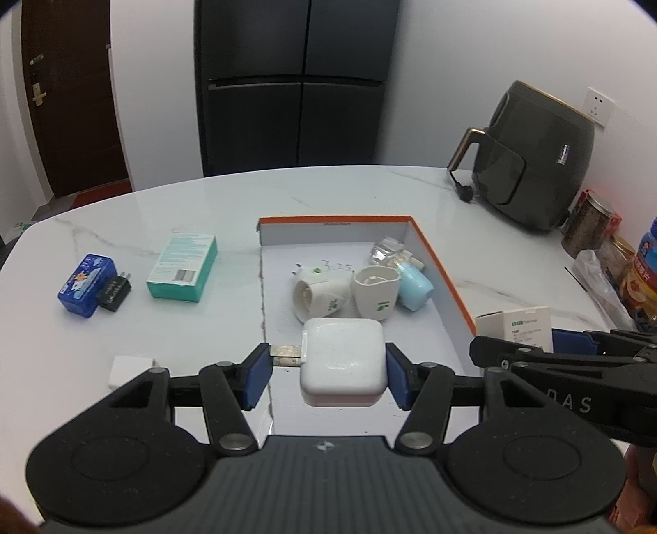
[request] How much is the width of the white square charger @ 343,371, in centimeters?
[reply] 3.8
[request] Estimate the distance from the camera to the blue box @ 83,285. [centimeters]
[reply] 31.5
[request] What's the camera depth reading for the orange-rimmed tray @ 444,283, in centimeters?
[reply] 37.7
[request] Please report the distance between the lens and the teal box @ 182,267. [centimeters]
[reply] 35.8
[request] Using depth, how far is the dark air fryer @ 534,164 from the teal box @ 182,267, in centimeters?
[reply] 64.2
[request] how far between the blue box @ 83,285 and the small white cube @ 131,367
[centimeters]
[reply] 15.9
